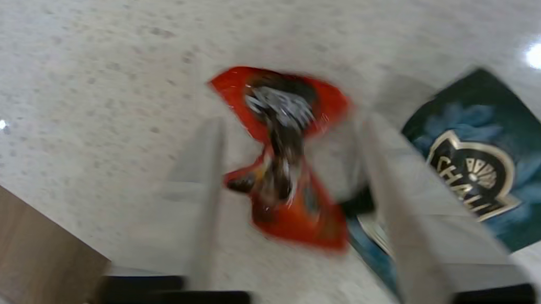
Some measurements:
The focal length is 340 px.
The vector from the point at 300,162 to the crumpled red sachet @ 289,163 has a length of 5 millimetres.
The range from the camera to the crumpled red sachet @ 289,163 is 138 millimetres.
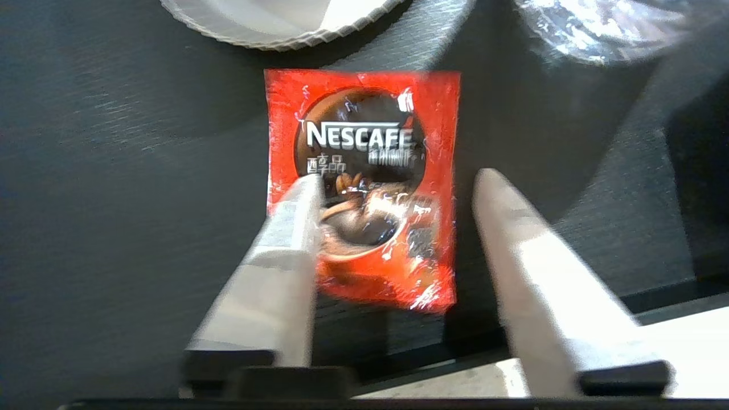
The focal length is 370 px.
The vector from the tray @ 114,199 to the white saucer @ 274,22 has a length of 96 millimetres.
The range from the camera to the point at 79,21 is 144 millimetres.
